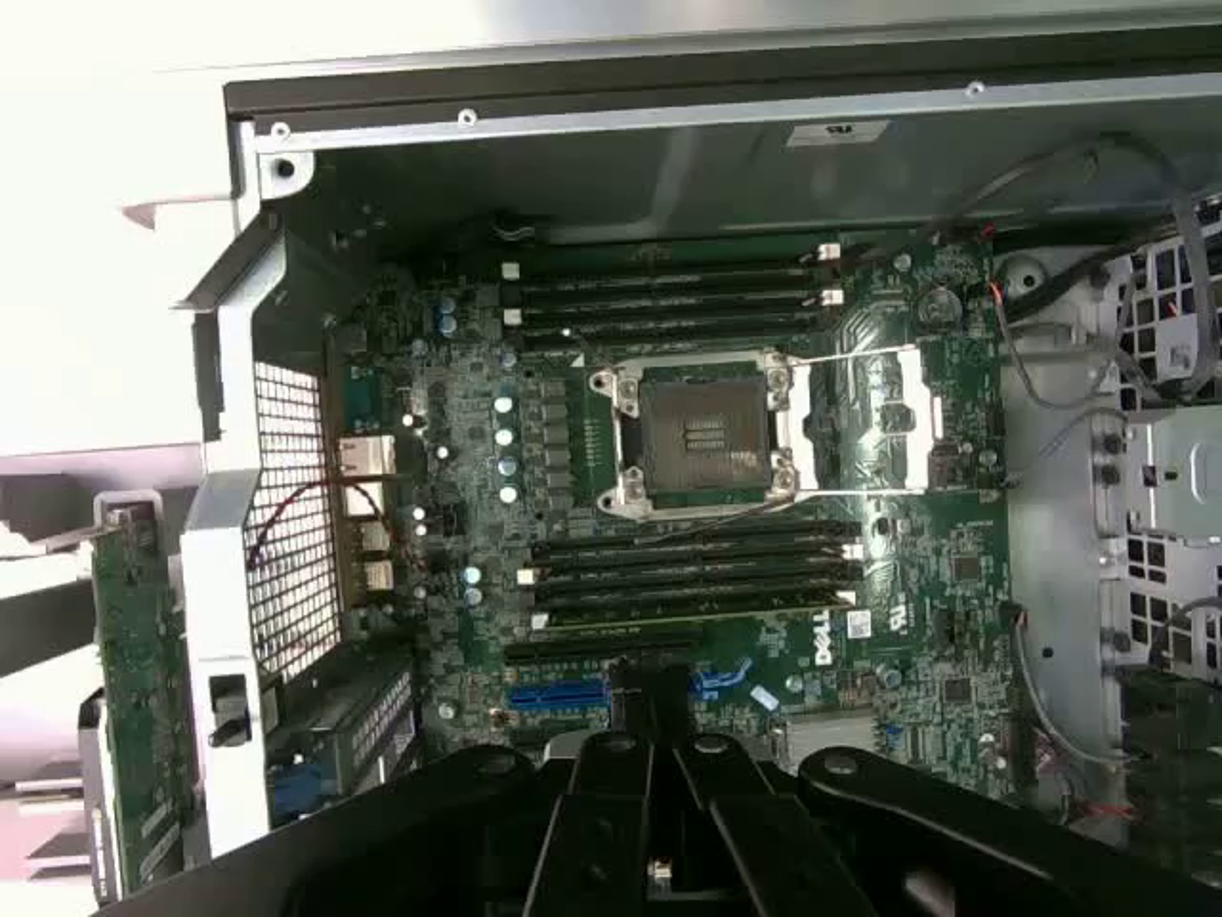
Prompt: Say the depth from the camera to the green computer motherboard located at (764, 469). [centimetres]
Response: around 34.9 cm

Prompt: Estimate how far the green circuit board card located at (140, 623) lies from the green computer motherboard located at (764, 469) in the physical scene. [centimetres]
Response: around 27.7 cm

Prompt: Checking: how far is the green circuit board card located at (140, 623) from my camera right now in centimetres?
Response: around 30.9 cm

